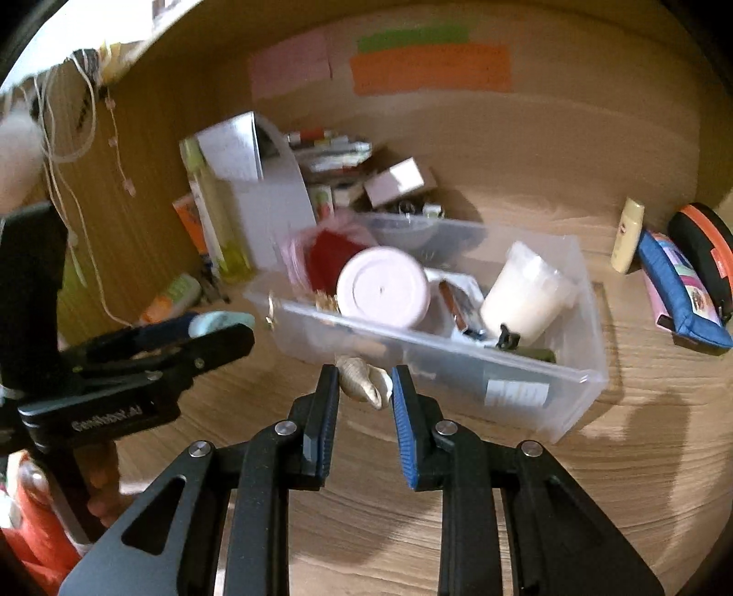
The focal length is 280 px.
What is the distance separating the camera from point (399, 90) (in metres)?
0.287

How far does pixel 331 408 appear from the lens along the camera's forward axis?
0.090 m

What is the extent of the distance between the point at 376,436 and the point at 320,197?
0.261 m

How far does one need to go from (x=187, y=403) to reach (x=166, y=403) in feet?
0.583

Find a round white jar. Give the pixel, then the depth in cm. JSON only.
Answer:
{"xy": [383, 287], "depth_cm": 18.1}

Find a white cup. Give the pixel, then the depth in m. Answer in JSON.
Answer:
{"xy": [527, 294], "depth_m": 0.171}

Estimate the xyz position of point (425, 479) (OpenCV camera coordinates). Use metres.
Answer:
(0.017, 0.046, 0.062)

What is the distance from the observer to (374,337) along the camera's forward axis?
168 mm

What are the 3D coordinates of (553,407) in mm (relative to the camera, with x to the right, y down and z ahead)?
(117, 62, 135)

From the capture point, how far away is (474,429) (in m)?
0.172

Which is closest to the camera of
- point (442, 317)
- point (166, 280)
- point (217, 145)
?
point (442, 317)

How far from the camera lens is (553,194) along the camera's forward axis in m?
0.291

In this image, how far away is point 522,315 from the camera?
177mm

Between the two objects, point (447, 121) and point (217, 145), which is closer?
point (217, 145)

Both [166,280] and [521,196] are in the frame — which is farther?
[166,280]

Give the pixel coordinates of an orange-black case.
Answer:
(706,243)

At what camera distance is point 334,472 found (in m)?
0.165

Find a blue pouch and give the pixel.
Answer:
(683, 289)

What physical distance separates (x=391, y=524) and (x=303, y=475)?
11.5 centimetres

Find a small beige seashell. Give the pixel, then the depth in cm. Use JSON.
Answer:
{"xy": [362, 381], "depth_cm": 11.9}

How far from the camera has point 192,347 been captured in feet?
0.382

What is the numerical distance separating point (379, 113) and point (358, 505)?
0.420 m

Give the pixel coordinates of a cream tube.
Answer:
(628, 234)
